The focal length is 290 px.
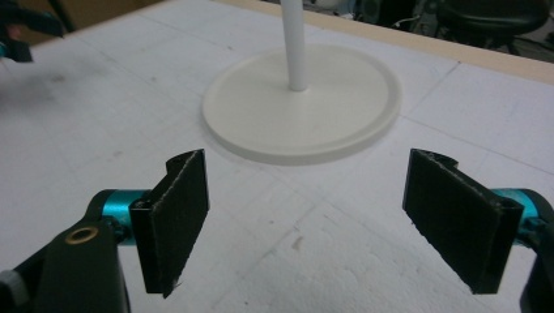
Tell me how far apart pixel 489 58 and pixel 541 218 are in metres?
0.34

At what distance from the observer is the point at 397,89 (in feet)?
0.91

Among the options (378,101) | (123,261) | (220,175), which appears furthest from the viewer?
(378,101)

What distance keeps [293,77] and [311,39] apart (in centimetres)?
15.5

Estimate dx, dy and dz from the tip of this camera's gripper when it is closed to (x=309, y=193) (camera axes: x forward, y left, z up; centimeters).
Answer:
(10.4, -1.6, -2.2)

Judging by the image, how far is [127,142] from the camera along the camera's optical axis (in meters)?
0.29

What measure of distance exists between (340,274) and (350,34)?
35.5 cm

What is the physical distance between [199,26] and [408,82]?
378mm

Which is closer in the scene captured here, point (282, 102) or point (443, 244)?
point (443, 244)

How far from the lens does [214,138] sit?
0.27m

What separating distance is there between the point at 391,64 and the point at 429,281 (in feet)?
0.85

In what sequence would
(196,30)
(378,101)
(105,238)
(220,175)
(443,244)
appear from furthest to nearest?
(196,30), (378,101), (220,175), (443,244), (105,238)

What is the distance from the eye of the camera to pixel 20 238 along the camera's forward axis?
0.708 ft

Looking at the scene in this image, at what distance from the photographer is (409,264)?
17.0 centimetres

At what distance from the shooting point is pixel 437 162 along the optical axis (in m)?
0.09

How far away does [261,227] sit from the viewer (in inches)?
7.87

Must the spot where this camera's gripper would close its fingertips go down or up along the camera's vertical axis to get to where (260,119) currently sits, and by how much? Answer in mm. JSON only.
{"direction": "up", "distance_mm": 42}

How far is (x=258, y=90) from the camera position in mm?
307

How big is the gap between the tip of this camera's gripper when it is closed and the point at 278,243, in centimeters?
9.4

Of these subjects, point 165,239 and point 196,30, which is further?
point 196,30

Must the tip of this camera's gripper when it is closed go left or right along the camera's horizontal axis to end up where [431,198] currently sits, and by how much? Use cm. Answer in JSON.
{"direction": "right", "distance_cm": 3.9}

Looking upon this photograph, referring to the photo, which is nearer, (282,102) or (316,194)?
(316,194)

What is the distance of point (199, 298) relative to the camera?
0.557 feet

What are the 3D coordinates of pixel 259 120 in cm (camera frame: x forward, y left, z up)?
(26.9, 1.6, 3.4)

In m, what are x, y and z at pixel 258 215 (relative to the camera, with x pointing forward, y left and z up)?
(0.207, 0.013, -0.043)

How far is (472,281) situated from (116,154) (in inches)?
11.44

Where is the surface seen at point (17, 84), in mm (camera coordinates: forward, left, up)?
(417, 383, 107)
